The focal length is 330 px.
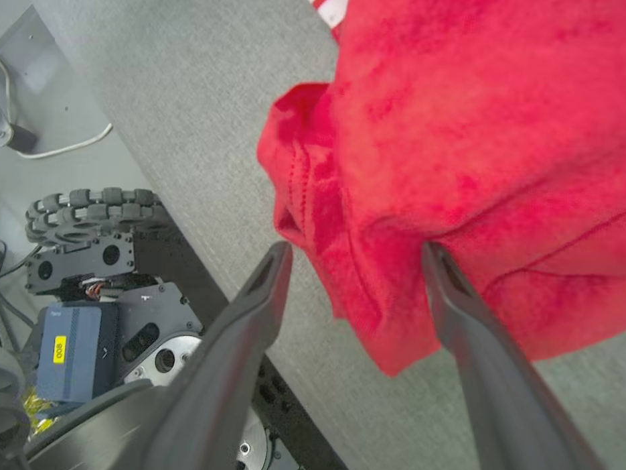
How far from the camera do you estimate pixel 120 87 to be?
204 mm

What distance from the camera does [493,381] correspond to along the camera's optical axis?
0.200 feet

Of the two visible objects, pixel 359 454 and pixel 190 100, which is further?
pixel 190 100

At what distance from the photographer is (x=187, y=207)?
0.180 metres

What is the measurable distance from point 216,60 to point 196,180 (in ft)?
0.213

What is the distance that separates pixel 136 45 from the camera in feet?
0.659

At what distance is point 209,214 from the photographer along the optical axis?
0.175 meters

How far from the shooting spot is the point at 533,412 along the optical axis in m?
0.054

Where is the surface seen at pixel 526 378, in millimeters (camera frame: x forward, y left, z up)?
(58, -41, -28)

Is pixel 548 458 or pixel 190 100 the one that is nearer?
pixel 548 458

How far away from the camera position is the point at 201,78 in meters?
0.181

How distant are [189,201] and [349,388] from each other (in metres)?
0.123

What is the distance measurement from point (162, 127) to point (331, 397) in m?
0.166

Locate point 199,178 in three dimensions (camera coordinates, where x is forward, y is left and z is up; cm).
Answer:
(17.8, 5.8, 3.0)

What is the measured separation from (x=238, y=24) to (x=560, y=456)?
8.25 inches

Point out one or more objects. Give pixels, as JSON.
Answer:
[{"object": "blue box", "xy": [77, 350]}, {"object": "ribbed wheel", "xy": [94, 202]}]

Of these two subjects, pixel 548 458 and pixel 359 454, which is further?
pixel 359 454

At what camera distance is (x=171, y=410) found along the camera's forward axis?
6.1 cm
